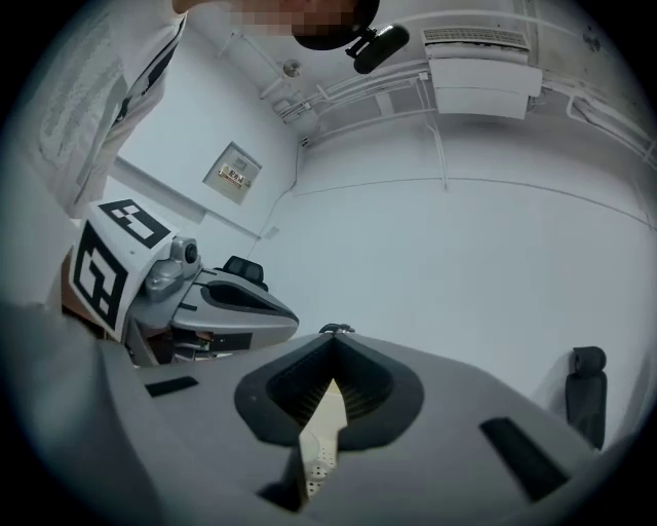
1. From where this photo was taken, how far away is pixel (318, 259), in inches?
51.3 inches
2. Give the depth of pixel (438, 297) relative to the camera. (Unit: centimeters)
75.8 centimeters
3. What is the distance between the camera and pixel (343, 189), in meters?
1.449 meters
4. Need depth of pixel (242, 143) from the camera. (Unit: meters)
1.325 meters
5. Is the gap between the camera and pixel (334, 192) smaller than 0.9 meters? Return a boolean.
False
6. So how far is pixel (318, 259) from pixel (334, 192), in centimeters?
72.2 centimeters
